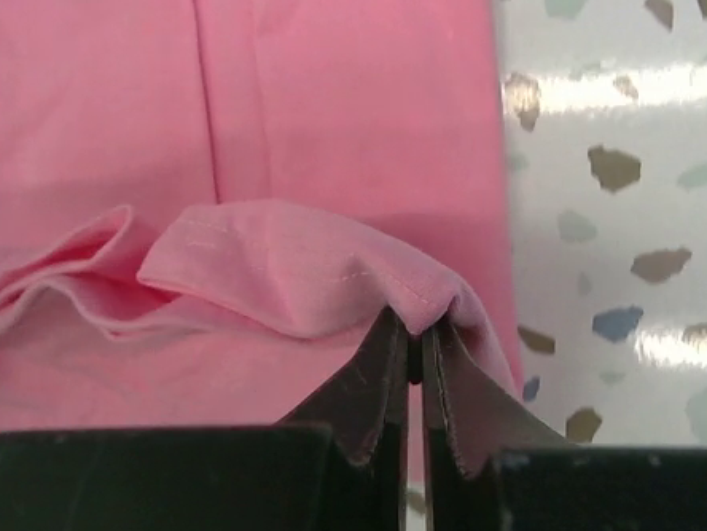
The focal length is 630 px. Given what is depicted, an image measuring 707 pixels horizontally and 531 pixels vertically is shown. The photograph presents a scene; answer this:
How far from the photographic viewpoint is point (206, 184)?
25.9 centimetres

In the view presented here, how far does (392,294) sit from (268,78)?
14.4cm

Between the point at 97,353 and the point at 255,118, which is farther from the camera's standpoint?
the point at 255,118

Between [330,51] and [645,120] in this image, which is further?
[330,51]

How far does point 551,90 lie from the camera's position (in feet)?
0.712

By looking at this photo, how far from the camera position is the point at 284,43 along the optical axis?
244 mm

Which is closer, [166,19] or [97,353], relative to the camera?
[97,353]

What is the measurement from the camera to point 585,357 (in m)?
0.227

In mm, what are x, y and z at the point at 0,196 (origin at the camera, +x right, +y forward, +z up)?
(-155, 291, 30)

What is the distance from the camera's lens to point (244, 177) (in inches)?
10.10

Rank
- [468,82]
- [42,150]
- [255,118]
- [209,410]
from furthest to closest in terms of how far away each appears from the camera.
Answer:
[42,150] > [255,118] > [468,82] > [209,410]

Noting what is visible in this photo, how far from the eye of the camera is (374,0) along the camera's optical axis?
0.758ft

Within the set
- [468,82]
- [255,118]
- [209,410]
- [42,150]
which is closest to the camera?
[209,410]

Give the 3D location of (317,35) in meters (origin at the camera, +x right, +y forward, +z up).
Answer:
(-0.013, 0.240, 0.088)

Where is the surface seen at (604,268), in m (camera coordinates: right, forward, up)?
(0.091, 0.220, -0.001)

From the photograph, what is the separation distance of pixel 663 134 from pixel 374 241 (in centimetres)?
12.5

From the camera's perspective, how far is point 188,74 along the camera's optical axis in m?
0.258

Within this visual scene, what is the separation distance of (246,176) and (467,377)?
178 millimetres

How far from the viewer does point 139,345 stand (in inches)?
8.05

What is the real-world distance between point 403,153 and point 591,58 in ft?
0.248

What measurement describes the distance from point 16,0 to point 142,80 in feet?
0.226

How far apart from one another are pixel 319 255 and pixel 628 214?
0.123 meters

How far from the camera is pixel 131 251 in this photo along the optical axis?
0.183 m
